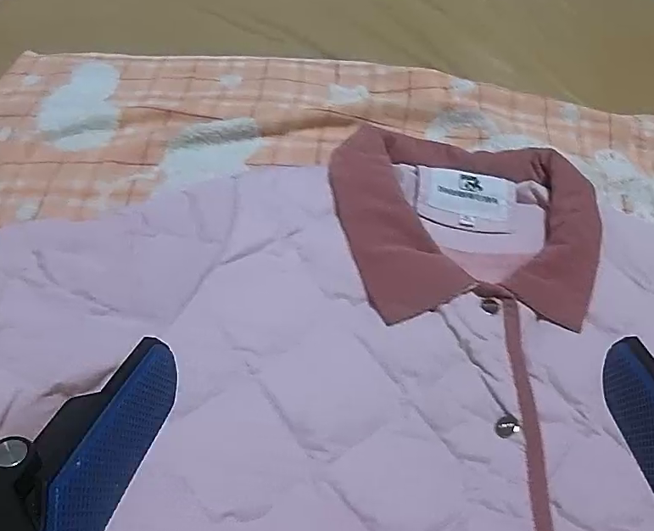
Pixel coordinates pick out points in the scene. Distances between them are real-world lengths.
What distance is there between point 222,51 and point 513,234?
396 millimetres

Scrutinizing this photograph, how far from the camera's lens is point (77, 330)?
0.309 metres

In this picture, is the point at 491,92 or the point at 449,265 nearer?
the point at 449,265

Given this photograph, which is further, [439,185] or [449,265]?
[439,185]

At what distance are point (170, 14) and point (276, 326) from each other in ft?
1.647

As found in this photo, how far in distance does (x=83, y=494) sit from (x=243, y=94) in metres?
0.502

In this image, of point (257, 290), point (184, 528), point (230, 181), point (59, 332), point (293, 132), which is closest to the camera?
point (184, 528)

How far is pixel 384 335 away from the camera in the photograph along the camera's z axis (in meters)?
0.348

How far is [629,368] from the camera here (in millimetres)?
91

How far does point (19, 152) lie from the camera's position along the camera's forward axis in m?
0.445

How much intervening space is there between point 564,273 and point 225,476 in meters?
0.291

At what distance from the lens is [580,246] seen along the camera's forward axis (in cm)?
39.7

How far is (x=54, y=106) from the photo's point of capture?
19.10 inches

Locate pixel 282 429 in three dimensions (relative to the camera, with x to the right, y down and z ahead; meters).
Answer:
(-0.028, 0.098, 0.300)

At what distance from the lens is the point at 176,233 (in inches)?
14.78

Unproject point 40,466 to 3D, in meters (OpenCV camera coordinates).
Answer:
(-0.045, 0.032, 0.069)

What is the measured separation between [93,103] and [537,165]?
0.454 metres

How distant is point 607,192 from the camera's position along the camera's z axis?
485 mm

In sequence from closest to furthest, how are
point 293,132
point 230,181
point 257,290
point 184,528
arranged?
1. point 184,528
2. point 257,290
3. point 230,181
4. point 293,132

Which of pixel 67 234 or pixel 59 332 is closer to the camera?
pixel 59 332

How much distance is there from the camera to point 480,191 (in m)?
0.443

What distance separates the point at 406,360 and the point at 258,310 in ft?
0.339

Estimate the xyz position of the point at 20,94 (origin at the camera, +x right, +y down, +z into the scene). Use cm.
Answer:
(-34.9, -17.7, 49.1)
